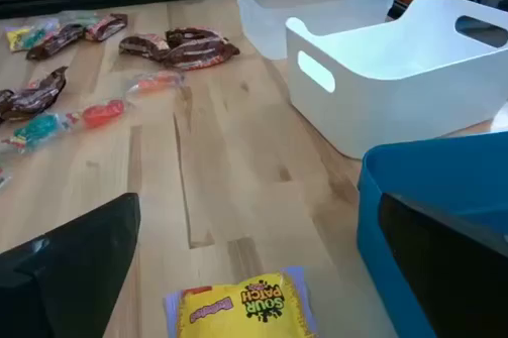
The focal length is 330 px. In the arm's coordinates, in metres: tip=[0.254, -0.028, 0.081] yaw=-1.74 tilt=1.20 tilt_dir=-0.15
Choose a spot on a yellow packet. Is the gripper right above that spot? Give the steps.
Yellow packet: at (258, 308)
Going straight down, the gripper lands at: (267, 319)
Gap right in the picture: about -0.005 m
Gap up in the picture: about 0.007 m
Picture right, in the arm's axes = (cos(yaw), sin(yaw)) = (cos(-1.74), sin(-1.74)) = (-0.168, -0.986)
Picture up, in the arm's axes = (-sin(yaw), cos(yaw)) = (0.986, -0.168)
Move = gap right * picture right + gap up * picture up = -0.005 * (-0.168, -0.986) + 0.007 * (0.986, -0.168) = (0.008, 0.004) m
Target = tip + move = (0.254, -0.028) + (0.008, 0.004) = (0.262, -0.024) m
Length of the move = sqrt(0.008^2 + 0.004^2) = 0.009 m
Lined up (within 0.02 m)? 0.009 < 0.02, so yes
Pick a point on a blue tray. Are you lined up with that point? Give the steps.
Blue tray: at (487, 177)
Going straight down, the gripper lands at: (267, 319)
Gap right in the picture: about 0.148 m
Gap up in the picture: about 0.082 m
Picture right, in the arm's axes = (cos(yaw), sin(yaw)) = (cos(-1.74), sin(-1.74)) = (-0.168, -0.986)
Picture up, in the arm's axes = (-sin(yaw), cos(yaw)) = (0.986, -0.168)
Move = gap right * picture right + gap up * picture up = 0.148 * (-0.168, -0.986) + 0.082 * (0.986, -0.168) = (0.056, -0.160) m
Target = tip + move = (0.254, -0.028) + (0.056, -0.160) = (0.310, -0.188) m
Length of the move = sqrt(0.056^2 + (-0.160)^2) = 0.170 m
Lined up (within 0.02 m)? 0.170 >= 0.02, so no
